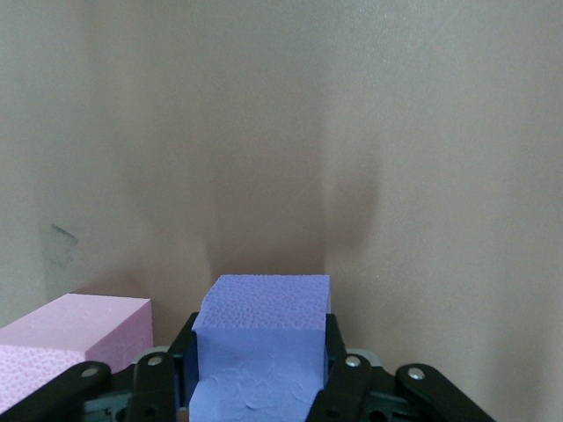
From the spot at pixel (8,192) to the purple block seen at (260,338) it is 200 mm.
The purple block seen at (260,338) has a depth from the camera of 136 mm.
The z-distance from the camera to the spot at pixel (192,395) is 133 mm.
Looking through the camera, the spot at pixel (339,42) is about 181 mm away.
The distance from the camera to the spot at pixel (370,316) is 204 mm.
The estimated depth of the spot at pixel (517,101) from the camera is 175 mm.
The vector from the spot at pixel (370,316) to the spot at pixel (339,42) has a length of 156 mm.
